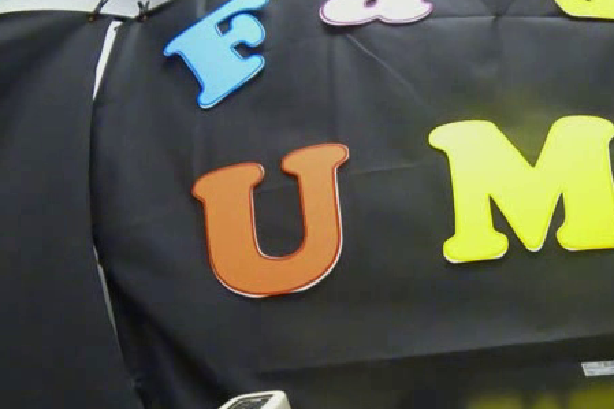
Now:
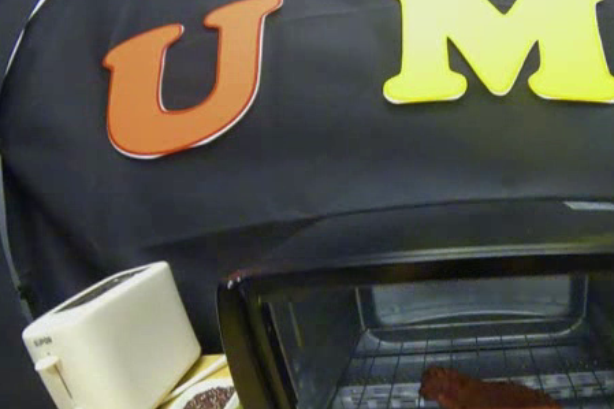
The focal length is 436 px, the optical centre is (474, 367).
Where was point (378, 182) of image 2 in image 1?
[445, 328]
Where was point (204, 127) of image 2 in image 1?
[301, 276]
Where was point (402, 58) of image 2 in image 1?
[455, 218]
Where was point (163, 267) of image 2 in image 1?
[281, 395]
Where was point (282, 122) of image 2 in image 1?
[363, 272]
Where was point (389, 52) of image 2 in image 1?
[443, 209]
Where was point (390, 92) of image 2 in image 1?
[448, 252]
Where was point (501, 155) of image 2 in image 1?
[538, 302]
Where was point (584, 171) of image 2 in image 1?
[604, 309]
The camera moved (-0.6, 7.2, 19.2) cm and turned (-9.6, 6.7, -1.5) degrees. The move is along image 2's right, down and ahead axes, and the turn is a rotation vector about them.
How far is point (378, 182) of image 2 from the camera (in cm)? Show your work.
In image 1: (445, 328)
Lens distortion: too large to triangulate
Estimated depth ≈ 50.1 cm
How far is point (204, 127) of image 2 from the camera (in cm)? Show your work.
In image 1: (301, 276)
Lens distortion: too large to triangulate
Estimated depth ≈ 41.9 cm
